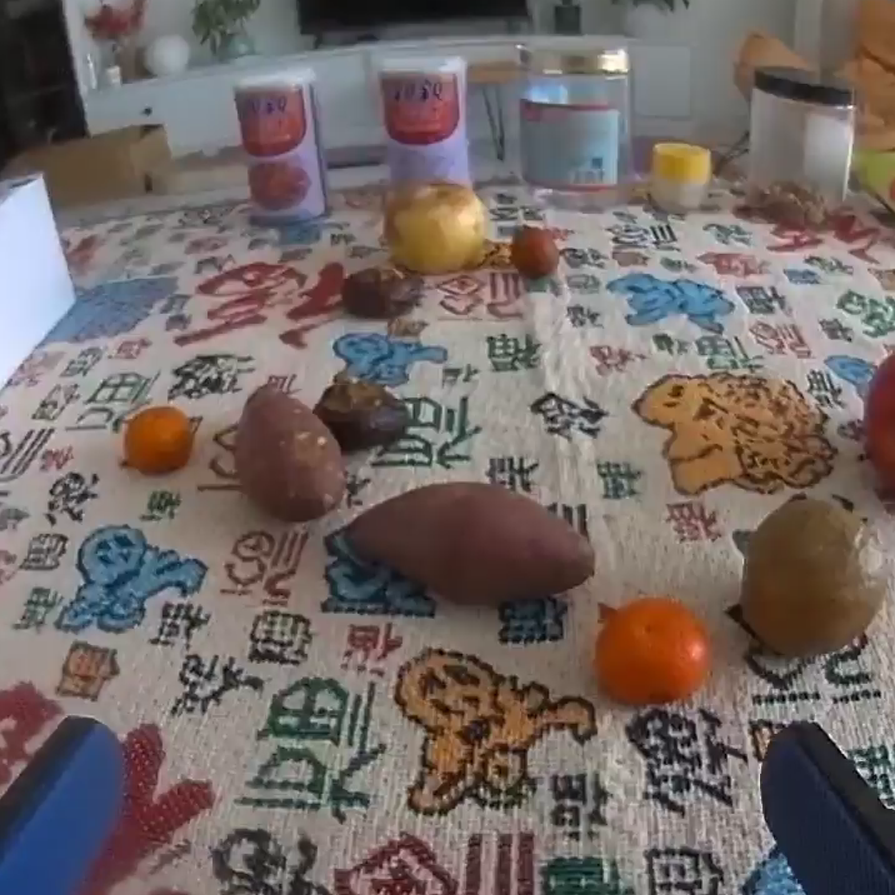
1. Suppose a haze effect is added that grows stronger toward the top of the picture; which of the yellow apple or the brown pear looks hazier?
the yellow apple
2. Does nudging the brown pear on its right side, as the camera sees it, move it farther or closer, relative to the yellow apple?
closer
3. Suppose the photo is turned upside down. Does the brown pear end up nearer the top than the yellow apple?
yes
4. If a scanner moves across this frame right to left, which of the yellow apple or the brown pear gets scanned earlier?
the brown pear
